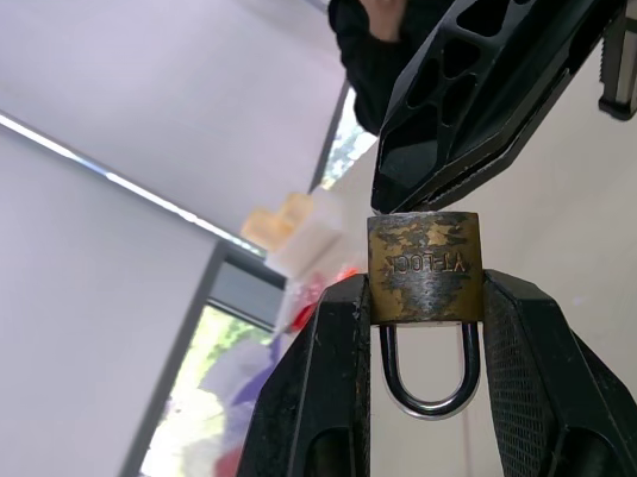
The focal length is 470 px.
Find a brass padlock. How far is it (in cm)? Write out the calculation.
Location: (425, 265)
Opposite edges: (424, 213), (430, 418)
Apparent size = √((430 - 424)² + (418 - 213)²) = 205 px
True size ≈ 4.6 cm
Depth = focal length × true size / apparent size = 470 × 4.6 / 205 = 10.5 cm
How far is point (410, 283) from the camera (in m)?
0.10
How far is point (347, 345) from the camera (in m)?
0.07
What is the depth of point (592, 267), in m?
0.27
